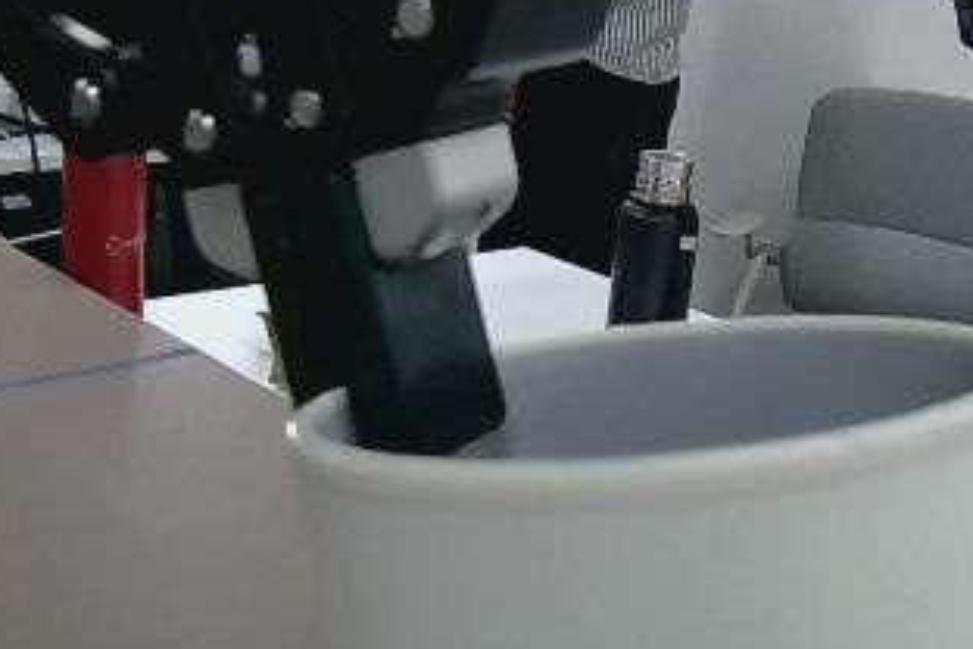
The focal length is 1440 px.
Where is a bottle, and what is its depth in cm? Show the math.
Position in the image: (662, 219)
Opposite edges: (619, 234), (697, 243)
Apparent size = √((697 − 619)² + (243 − 234)²) = 79 px
Real size ≈ 6.7 cm
Distance = focal length × real size / apparent size = 1440 × 6.7 / 79 = 122.1 cm
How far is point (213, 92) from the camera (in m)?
0.179
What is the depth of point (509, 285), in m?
1.602
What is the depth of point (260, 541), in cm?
76.0
